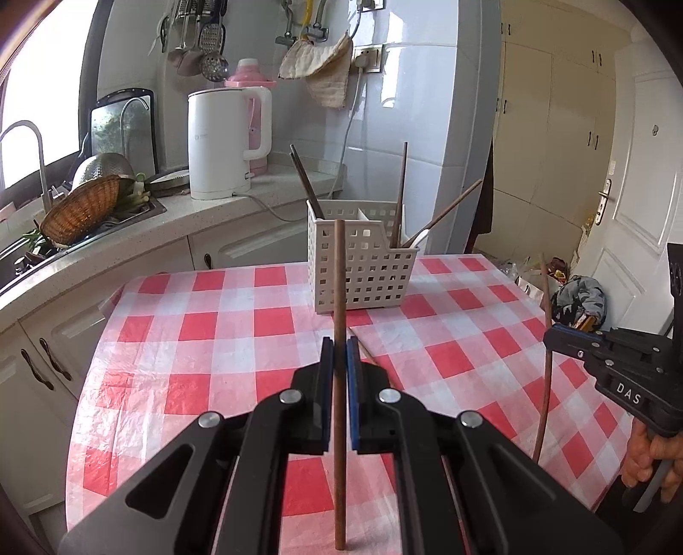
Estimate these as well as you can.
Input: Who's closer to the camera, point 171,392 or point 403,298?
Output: Point 171,392 is closer to the camera.
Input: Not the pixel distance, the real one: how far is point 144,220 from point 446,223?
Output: It comes to 75.5 cm.
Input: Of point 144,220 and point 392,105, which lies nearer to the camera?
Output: Point 144,220, I think.
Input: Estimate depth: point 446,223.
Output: About 70.0 cm from the camera.
